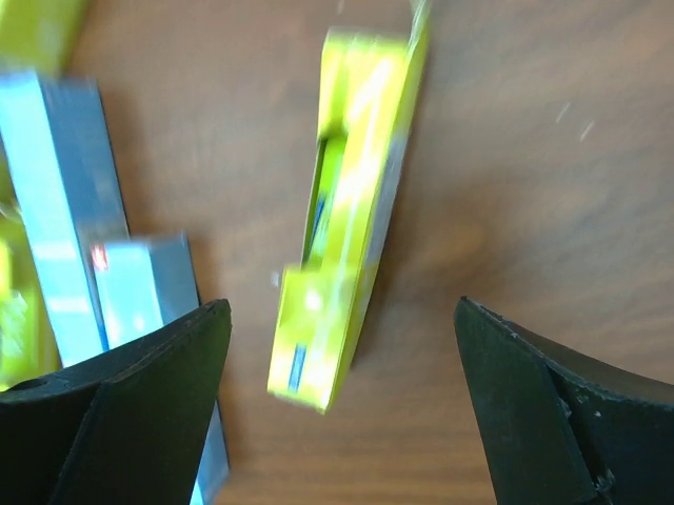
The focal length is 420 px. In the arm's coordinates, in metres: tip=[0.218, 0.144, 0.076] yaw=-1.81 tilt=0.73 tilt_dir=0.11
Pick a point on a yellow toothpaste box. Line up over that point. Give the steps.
Yellow toothpaste box: pixel (371, 71)
Going straight down, the gripper lands at: (363, 286)
Gap right in the picture ≈ 0.004 m
Gap up in the picture ≈ 0.085 m
Picture right, in the arm's axes = (cos(yaw), sin(yaw)) = (cos(-1.81), sin(-1.81)) = (-0.237, -0.972)
Picture up, in the arm's axes = (-sin(yaw), cos(yaw)) = (0.972, -0.237)
Move = gap right × picture right + gap up × picture up = 0.004 × (-0.237, -0.972) + 0.085 × (0.972, -0.237) = (0.082, -0.024) m
Target = tip + move = (0.218, 0.144) + (0.082, -0.024) = (0.300, 0.120) m
Distance to move = √(0.082² + (-0.024)²) = 0.085 m
Already lined up (within 0.02 m)? 0.085 ≥ 0.02, so no
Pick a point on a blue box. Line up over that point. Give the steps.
Blue box: pixel (53, 121)
Going straight down, the gripper lands at: (363, 286)
Gap right in the picture ≈ -0.156 m
Gap up in the picture ≈ 0.073 m
Picture right, in the arm's axes = (cos(yaw), sin(yaw)) = (cos(-1.81), sin(-1.81)) = (-0.237, -0.972)
Picture up, in the arm's axes = (-sin(yaw), cos(yaw)) = (0.972, -0.237)
Move = gap right × picture right + gap up × picture up = -0.156 × (-0.237, -0.972) + 0.073 × (0.972, -0.237) = (0.108, 0.134) m
Target = tip + move = (0.218, 0.144) + (0.108, 0.134) = (0.326, 0.278) m
Distance to move = √(0.108² + 0.134²) = 0.172 m
Already lined up (within 0.02 m)? 0.172 ≥ 0.02, so no
